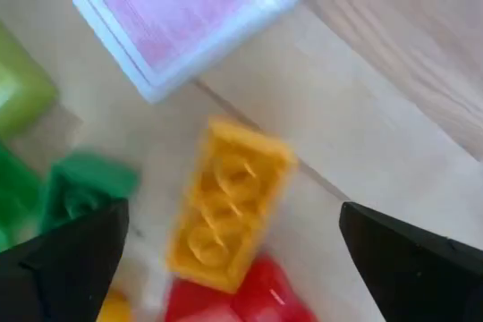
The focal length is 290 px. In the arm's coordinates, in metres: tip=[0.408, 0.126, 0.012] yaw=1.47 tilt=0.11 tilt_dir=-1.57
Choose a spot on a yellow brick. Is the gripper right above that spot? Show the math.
Yellow brick: pixel (228, 207)
Spot straight below the gripper: (235, 211)
Error right in the image ≈ -0.003 m
Error up in the image ≈ 0.001 m
Image right, in the arm's axes = (cos(yaw), sin(yaw)) = (cos(1.47), sin(1.47)) = (0.101, 0.995)
Image up, in the arm's axes = (-sin(yaw), cos(yaw)) = (-0.995, 0.101)
Move = error right × image right + error up × image up = -0.003 × (0.101, 0.995) + 0.001 × (-0.995, 0.101) = (-0.001, -0.003) m
Target = tip + move = (0.408, 0.126) + (-0.001, -0.003) = (0.407, 0.123) m
Distance to move = √((-0.001)² + (-0.003)²) = 0.003 m
Lined up (within 0.02 m)? 0.003 < 0.02, so yes
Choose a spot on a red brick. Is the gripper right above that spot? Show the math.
Red brick: pixel (231, 300)
Spot straight below the gripper: (235, 211)
Error right in the image ≈ 0.000 m
Error up in the image ≈ -0.039 m
Image right, in the arm's axes = (cos(yaw), sin(yaw)) = (cos(1.47), sin(1.47)) = (0.101, 0.995)
Image up, in the arm's axes = (-sin(yaw), cos(yaw)) = (-0.995, 0.101)
Move = error right × image right + error up × image up = 0.000 × (0.101, 0.995) + (-0.039) × (-0.995, 0.101) = (0.039, -0.004) m
Target = tip + move = (0.408, 0.126) + (0.039, -0.004) = (0.447, 0.122) m
Distance to move = √(0.039² + (-0.004)²) = 0.039 m
Lined up (within 0.02 m)? 0.039 ≥ 0.02, so no
